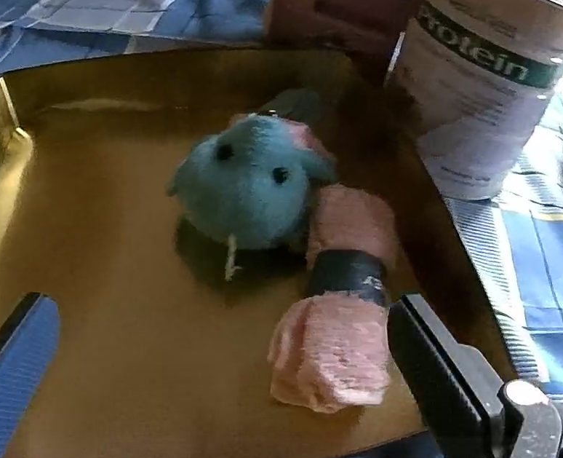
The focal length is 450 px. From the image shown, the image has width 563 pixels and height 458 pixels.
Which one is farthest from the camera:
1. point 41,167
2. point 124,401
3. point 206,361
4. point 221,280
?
point 41,167

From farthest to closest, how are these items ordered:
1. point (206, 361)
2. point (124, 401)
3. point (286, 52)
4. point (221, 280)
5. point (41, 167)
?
point (286, 52) → point (41, 167) → point (221, 280) → point (206, 361) → point (124, 401)

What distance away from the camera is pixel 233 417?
0.650ft

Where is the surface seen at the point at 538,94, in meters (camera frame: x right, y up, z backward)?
(0.170, 0.080, -0.246)

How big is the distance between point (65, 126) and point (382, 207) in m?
0.240

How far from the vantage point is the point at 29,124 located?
30.3cm

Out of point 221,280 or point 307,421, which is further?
point 221,280

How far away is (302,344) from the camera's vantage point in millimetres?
193

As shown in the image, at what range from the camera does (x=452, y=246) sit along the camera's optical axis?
0.720ft

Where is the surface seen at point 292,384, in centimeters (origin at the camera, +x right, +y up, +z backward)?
(0.6, -7.1, -19.6)

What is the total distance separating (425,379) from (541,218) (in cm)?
28.9

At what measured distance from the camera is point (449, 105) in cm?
26.8

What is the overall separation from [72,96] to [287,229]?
0.204 metres

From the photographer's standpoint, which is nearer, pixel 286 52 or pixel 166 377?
pixel 166 377

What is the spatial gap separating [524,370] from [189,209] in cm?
20.9

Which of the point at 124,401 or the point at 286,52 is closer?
the point at 124,401

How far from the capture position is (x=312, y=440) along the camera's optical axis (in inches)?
7.71

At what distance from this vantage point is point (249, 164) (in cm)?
21.9

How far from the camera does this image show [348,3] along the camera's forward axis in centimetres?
28.9

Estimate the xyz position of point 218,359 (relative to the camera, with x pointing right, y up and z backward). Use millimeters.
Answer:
(-30, -66, -216)

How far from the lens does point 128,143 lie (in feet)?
0.996

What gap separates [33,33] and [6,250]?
28.3 cm

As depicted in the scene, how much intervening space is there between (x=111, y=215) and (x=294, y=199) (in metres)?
0.116
